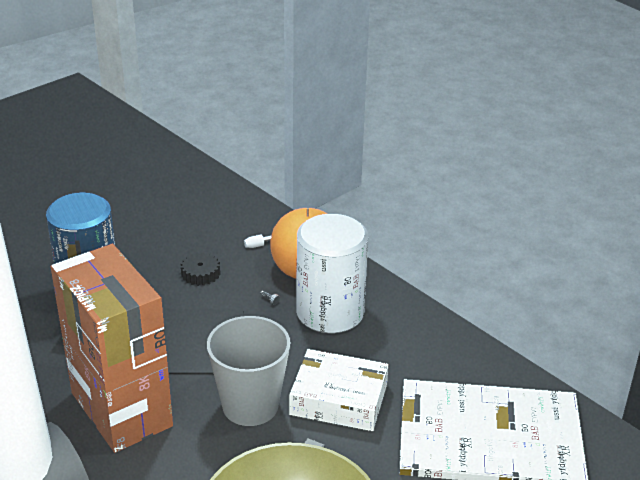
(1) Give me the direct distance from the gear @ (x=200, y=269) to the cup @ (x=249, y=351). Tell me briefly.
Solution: I'd say 0.18 meters.
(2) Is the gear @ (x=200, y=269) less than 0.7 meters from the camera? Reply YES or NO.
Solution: NO.
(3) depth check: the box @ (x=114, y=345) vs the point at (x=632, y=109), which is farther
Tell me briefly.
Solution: The point at (x=632, y=109).
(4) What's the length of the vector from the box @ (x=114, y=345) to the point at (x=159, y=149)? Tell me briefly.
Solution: That's roughly 0.56 meters.
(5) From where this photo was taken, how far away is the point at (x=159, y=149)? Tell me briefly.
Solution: It's roughly 1.43 meters from the lens.
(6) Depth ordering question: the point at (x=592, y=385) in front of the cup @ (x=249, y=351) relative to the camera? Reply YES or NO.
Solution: NO.
